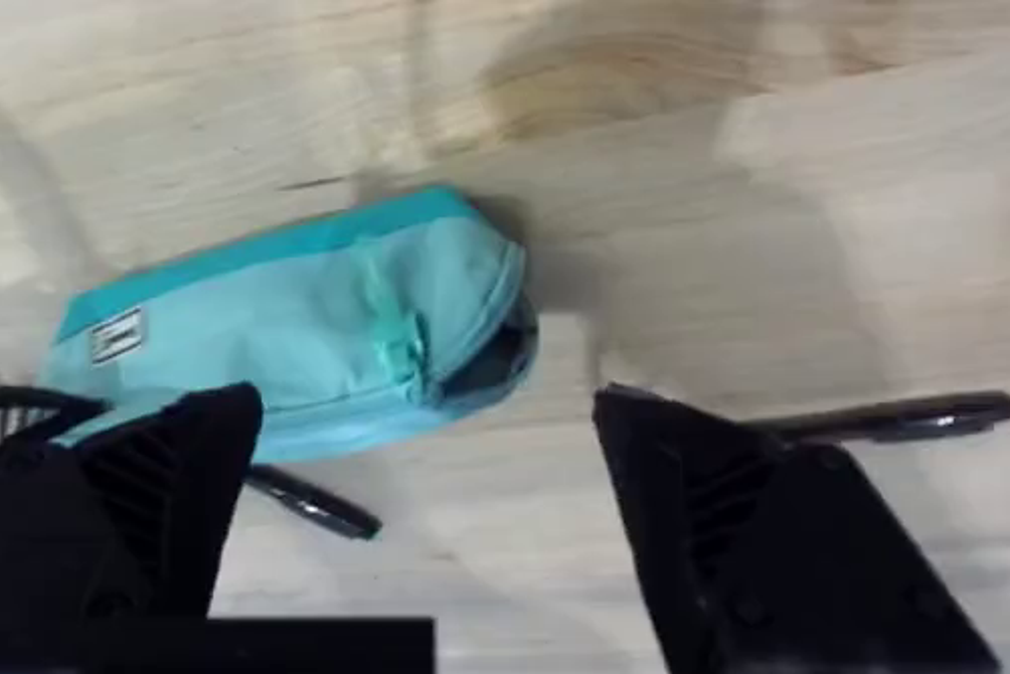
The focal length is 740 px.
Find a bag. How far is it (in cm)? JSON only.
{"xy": [359, 310], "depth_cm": 28.5}
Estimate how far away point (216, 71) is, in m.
0.321
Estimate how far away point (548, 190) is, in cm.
31.4
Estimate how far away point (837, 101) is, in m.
0.281
